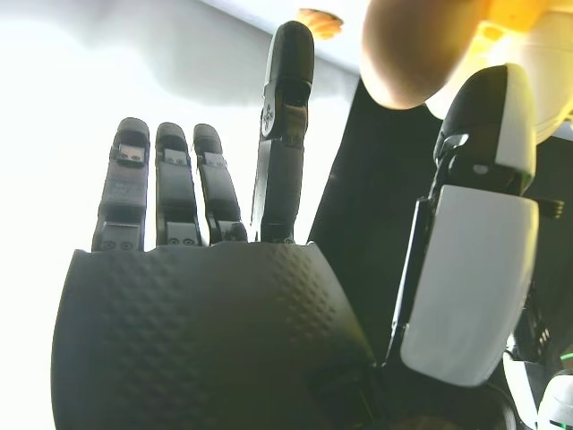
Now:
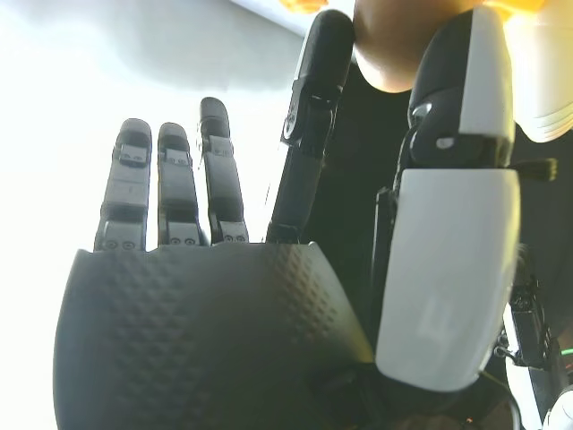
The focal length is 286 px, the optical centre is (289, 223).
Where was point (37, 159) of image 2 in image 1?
[69, 166]
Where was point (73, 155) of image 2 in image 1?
[101, 162]
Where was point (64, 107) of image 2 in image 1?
[95, 119]
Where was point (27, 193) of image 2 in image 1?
[59, 197]
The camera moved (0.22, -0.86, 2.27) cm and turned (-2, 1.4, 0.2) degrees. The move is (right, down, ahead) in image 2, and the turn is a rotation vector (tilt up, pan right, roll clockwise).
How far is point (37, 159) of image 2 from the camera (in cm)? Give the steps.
Same point in image 1: (69, 166)
Lens distortion: too large to triangulate
Estimated depth ≈ 26.0 cm
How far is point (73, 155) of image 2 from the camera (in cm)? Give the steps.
Same point in image 1: (101, 162)
Lens distortion: too large to triangulate
Estimated depth ≈ 27.9 cm
